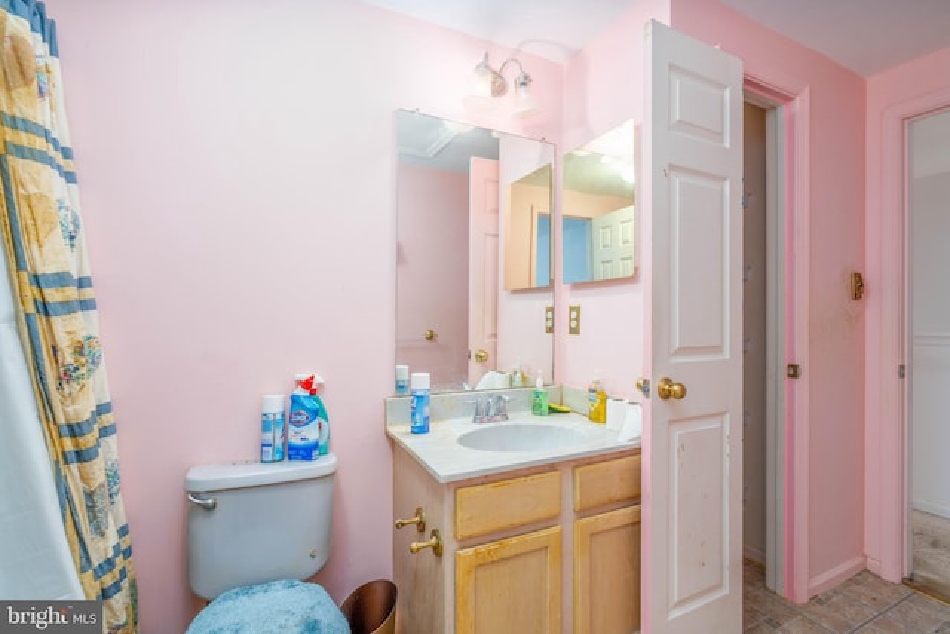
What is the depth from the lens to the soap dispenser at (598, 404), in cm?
161.9
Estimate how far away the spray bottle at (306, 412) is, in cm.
134.5
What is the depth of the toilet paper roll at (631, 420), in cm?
139.6
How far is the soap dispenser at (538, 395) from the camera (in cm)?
174.2
